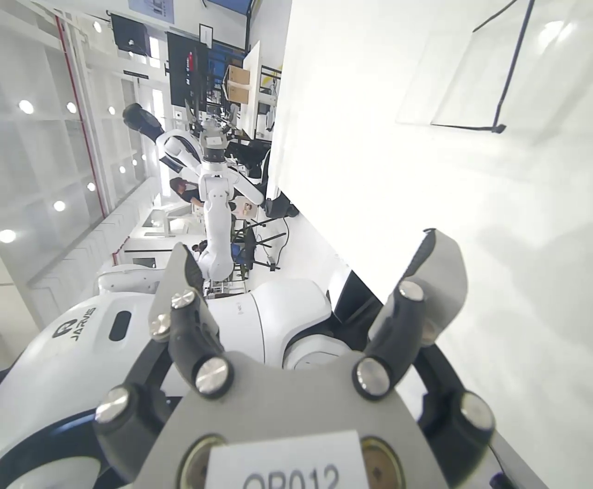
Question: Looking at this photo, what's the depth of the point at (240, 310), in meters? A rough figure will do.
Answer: Depth: 0.50 meters.

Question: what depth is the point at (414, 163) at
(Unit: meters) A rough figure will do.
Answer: 0.23 meters.

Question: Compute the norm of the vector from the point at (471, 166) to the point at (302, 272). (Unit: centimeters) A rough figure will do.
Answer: 213 centimeters or so.

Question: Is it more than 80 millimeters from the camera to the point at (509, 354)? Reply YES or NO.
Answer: YES

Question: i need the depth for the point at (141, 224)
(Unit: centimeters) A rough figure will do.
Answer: Depth: 530 centimeters.

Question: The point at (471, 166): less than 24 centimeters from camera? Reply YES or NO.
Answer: YES

